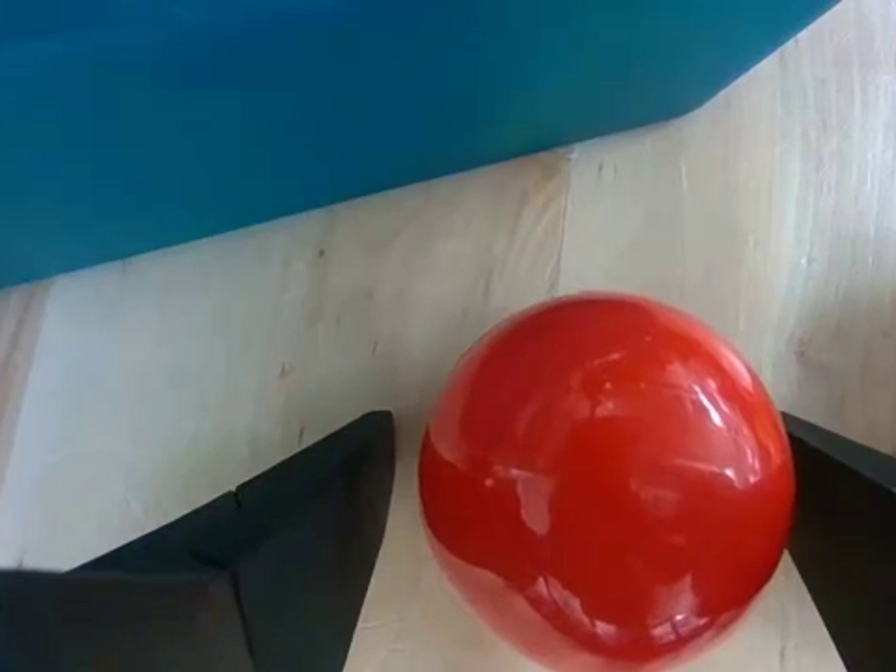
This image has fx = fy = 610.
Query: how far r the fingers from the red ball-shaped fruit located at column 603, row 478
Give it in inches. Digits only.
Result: 1.4
